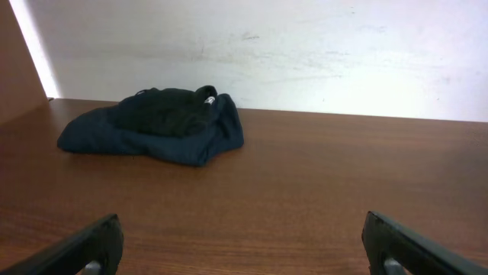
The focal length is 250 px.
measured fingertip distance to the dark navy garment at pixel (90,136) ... 40.8 cm
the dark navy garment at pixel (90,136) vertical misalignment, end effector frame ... down by 10.6 cm
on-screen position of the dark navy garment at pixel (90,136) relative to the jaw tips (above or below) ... above
